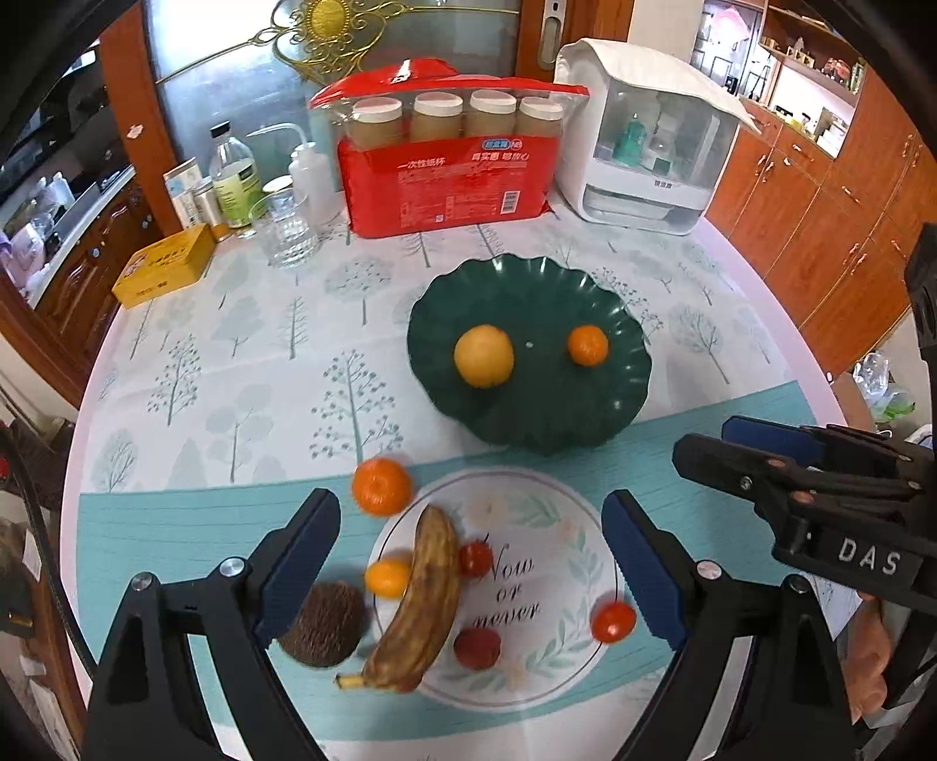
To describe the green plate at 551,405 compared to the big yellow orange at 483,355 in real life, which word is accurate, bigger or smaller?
bigger
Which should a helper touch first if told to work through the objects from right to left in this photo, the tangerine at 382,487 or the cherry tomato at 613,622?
the cherry tomato
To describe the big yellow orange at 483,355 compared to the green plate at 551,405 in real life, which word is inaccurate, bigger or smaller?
bigger
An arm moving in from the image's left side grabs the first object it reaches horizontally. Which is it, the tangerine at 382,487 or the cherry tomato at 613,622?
the tangerine
